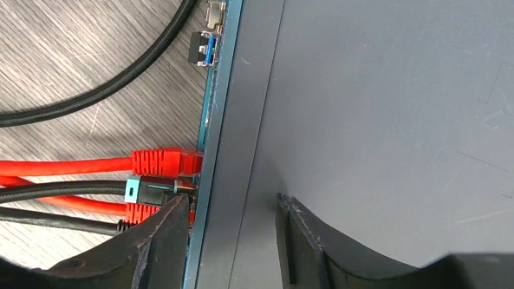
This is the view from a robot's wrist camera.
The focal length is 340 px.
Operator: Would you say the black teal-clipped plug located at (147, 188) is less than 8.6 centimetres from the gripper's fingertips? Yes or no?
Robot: yes
